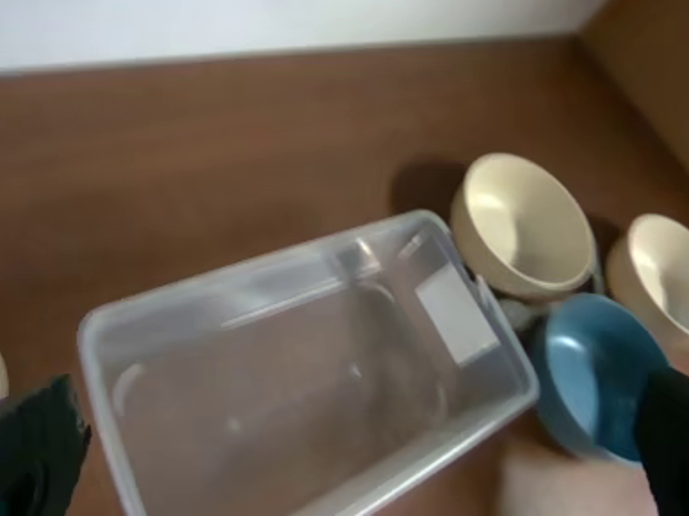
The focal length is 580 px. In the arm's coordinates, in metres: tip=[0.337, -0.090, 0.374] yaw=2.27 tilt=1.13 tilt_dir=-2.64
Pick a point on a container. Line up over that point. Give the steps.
Container: at (301, 374)
Where the gripper would land: below the image
Offset right in the image ≈ 0.106 m
Offset up in the image ≈ 0.145 m
Image right, in the arm's axes = (cos(yaw), sin(yaw)) = (cos(2.27), sin(2.27)) = (-0.644, 0.765)
Image up, in the arm's axes = (-sin(yaw), cos(yaw)) = (-0.765, -0.644)
Move = offset right × image right + offset up × image up = 0.106 × (-0.644, 0.765) + 0.145 × (-0.765, -0.644) = (-0.179, -0.012) m
New position = tip + move = (0.337, -0.090) + (-0.179, -0.012) = (0.158, -0.102) m
Length of the move = √((-0.179)² + (-0.012)²) = 0.179 m
Lined up before the move (within 0.02 m)? 0.179 ≥ 0.02, so no
